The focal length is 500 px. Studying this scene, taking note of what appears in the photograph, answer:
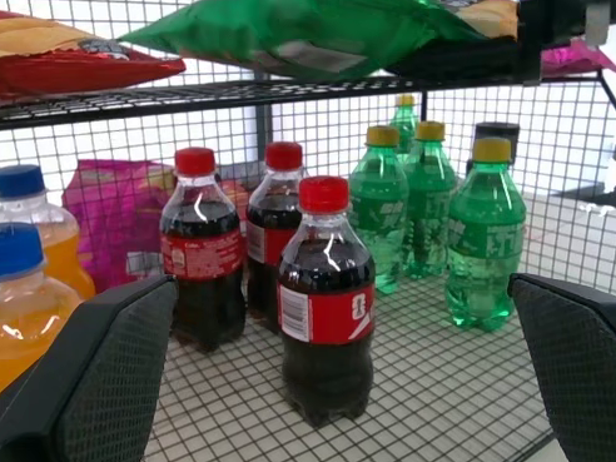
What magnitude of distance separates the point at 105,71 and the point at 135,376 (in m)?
0.143

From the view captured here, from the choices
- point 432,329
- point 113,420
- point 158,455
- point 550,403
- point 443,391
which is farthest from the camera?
point 432,329

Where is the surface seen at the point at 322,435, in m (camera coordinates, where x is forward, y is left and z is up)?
(0.296, -0.008, -0.125)

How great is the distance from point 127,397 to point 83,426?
0.013 metres

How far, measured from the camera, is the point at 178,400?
324 mm

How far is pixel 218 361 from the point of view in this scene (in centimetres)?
36.5

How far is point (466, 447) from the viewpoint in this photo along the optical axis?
28.6 cm

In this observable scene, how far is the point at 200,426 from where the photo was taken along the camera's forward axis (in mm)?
301

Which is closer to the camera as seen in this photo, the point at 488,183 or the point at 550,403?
the point at 550,403

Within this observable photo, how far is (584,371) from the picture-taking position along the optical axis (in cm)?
7.9

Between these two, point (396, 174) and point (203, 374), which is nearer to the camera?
point (203, 374)

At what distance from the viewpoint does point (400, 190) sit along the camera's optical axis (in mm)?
453

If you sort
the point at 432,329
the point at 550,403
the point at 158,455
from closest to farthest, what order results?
1. the point at 550,403
2. the point at 158,455
3. the point at 432,329

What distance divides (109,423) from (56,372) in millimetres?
11

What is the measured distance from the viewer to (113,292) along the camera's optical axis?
85mm

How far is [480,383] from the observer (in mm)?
344

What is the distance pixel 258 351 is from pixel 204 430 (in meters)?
0.090

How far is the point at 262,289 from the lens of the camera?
0.412 metres

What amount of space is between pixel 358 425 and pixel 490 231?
186 millimetres

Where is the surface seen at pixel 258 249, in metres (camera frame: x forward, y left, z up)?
(0.397, 0.041, -0.015)

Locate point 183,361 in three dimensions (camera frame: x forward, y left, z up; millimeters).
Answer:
(363, 94, -98)

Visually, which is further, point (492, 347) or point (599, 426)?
point (492, 347)

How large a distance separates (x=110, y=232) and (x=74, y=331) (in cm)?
40.7
